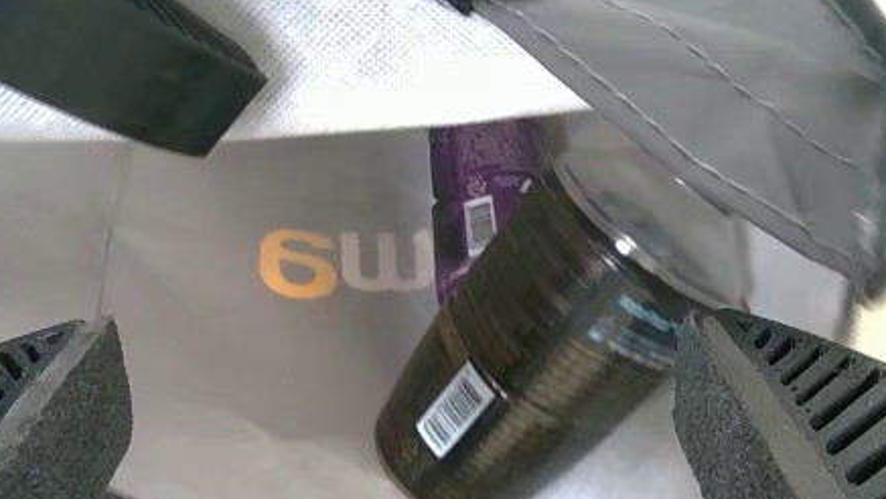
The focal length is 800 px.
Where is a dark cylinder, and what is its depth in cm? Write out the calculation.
Location: (520, 347)
Opposite edges: (478, 257), (628, 414)
Size in pixels = √((628 - 478)² + (414 - 257)²) = 217 px
Physical size ≈ 7.1 cm
Depth = focal length × physical size / size in pixels = 800 × 7.1 / 217 = 26.2 cm
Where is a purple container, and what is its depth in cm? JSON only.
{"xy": [485, 175], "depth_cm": 33.0}
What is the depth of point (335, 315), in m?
0.336
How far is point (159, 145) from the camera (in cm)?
15.3
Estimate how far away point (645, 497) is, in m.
0.275
